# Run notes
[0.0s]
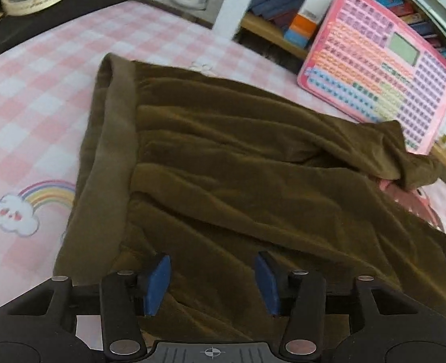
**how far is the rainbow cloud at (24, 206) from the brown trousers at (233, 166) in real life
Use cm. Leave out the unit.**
15

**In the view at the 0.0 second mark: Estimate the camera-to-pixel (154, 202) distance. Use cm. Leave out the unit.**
19

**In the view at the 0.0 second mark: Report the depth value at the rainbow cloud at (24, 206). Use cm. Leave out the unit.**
17

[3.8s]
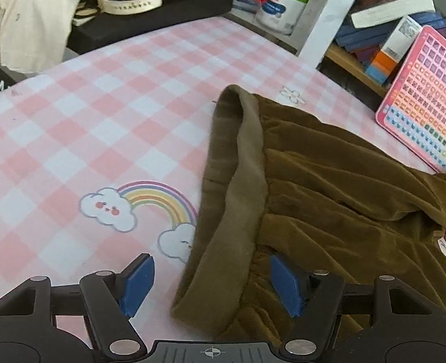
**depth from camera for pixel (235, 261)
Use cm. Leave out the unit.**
18

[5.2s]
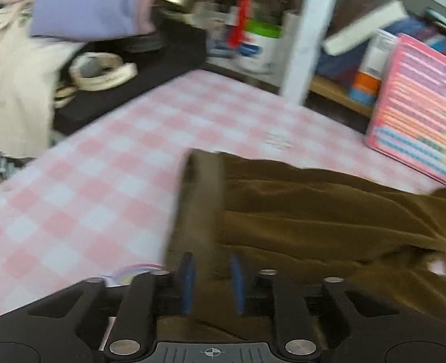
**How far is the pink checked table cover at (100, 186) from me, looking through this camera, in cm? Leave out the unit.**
28

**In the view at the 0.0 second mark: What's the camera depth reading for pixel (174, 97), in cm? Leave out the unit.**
26

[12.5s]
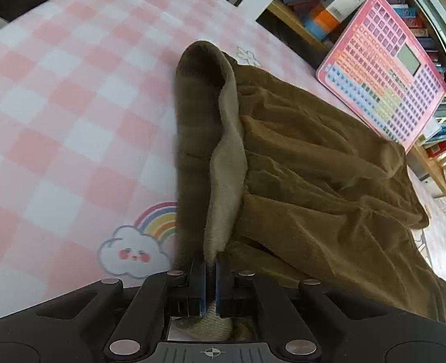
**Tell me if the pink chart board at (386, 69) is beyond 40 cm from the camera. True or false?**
True.

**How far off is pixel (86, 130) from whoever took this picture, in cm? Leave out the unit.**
17

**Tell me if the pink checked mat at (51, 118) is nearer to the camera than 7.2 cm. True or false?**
False.

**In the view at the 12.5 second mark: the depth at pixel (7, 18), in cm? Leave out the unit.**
19

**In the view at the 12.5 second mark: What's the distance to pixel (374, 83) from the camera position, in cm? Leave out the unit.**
49

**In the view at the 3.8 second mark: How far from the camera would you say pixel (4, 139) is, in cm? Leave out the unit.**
19

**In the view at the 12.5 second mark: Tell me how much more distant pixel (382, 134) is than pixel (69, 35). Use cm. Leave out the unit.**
35

